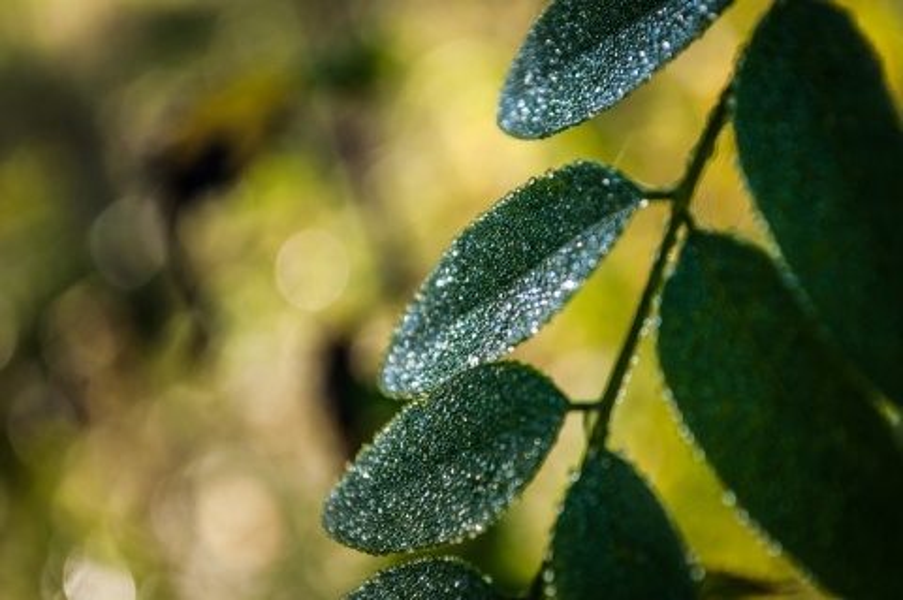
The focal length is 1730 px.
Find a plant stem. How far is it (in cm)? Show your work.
Location: (661, 260)
Edges: (593, 444), (728, 83)
Size in pixels = √((728 − 593)² + (444 − 83)²) = 385 px
True size ≈ 3.4 cm
Distance = focal length × true size / size in pixels = 1730 × 3.4 / 385 = 15.3 cm
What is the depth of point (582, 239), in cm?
15.1
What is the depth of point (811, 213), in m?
0.136
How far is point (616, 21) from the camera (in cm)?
14.9
